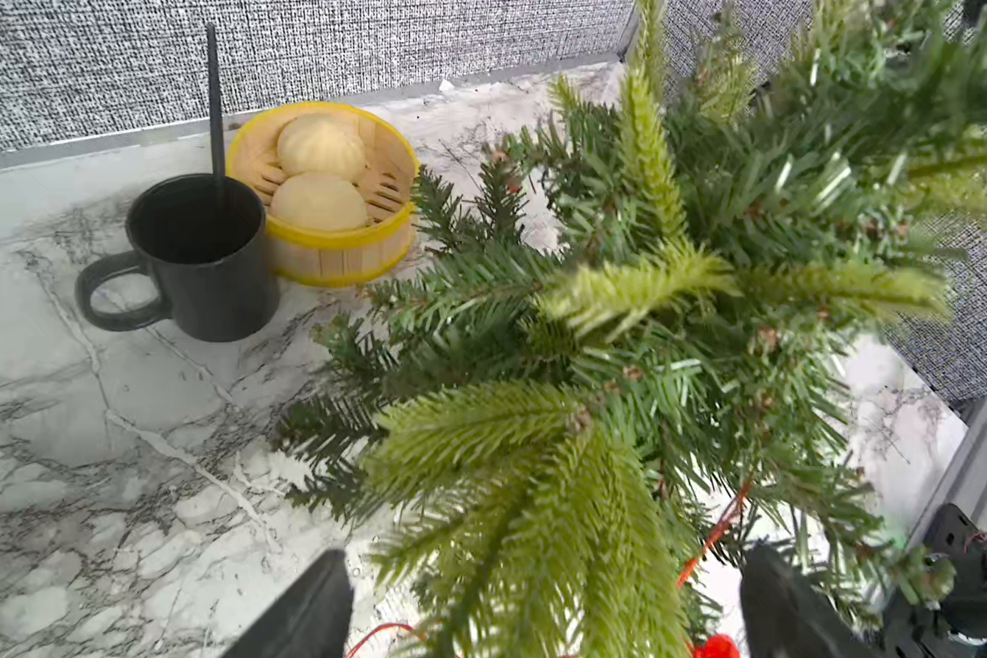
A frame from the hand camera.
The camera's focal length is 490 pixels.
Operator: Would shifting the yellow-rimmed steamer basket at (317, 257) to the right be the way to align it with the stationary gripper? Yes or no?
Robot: yes
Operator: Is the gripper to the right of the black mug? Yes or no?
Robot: yes
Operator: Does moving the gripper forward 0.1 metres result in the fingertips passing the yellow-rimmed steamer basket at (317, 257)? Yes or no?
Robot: no
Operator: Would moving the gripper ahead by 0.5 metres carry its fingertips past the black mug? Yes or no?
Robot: yes
